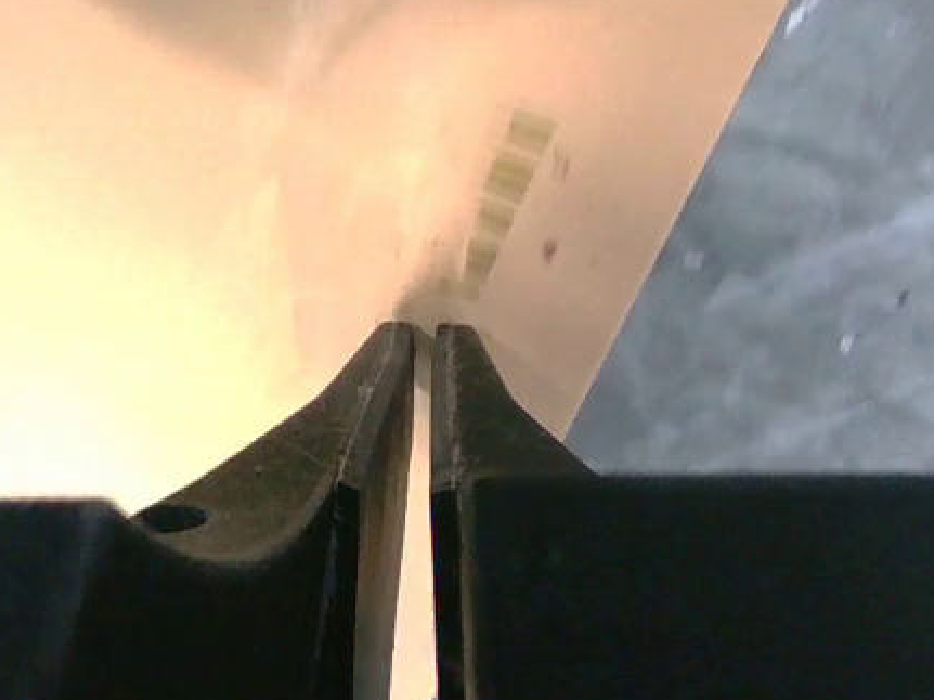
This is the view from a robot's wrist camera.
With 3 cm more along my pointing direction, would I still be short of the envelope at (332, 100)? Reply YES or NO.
NO
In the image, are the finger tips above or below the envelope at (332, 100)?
In the image, the finger tips are below the envelope at (332, 100).
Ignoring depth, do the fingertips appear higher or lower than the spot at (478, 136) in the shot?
The fingertips are lower in the shot.
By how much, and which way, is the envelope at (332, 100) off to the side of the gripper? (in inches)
0.5 in to the left or so.
